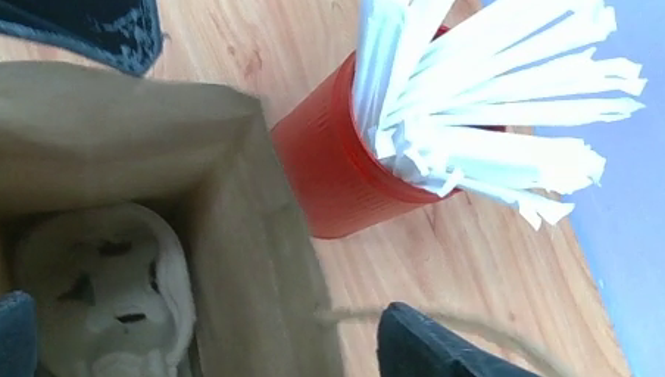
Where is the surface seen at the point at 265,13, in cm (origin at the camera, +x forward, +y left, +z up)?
(52.5, 5.7, 14.2)

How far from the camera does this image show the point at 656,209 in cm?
54.5

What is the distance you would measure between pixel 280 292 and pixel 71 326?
179mm

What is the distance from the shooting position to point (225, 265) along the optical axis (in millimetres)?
323

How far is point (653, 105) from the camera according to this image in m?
0.52

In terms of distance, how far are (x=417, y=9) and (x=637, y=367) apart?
1.373 feet

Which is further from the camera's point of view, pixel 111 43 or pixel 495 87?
pixel 495 87

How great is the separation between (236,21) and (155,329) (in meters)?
0.26

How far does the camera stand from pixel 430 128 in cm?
33.0

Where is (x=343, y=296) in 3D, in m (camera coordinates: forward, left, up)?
(0.496, -0.007, -0.085)

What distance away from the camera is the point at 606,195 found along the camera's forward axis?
1.890ft

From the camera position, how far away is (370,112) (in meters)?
0.36

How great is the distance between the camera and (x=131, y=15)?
0.16 metres

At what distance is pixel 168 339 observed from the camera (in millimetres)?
375

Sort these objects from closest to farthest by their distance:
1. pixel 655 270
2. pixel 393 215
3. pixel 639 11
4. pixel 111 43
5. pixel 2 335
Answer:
1. pixel 2 335
2. pixel 111 43
3. pixel 393 215
4. pixel 639 11
5. pixel 655 270

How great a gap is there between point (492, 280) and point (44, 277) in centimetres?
36.6

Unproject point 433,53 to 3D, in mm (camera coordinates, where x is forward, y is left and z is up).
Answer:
(371, -54, 74)

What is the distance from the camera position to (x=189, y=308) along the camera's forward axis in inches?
14.62

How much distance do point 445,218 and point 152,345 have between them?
11.04 inches

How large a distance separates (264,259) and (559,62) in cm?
19.5

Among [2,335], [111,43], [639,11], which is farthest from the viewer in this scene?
[639,11]

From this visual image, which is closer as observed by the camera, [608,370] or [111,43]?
[111,43]
